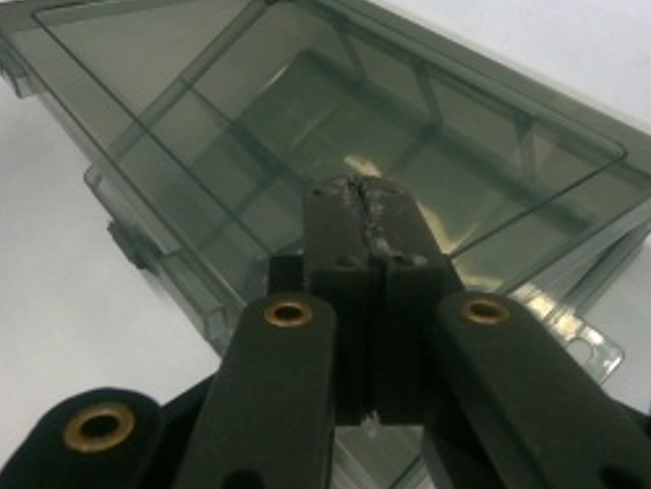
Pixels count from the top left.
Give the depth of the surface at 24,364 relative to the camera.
282mm.

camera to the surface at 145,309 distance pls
268mm.

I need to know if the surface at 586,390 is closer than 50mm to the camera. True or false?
False.

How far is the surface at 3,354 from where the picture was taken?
290mm.

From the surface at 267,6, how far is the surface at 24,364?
225mm.

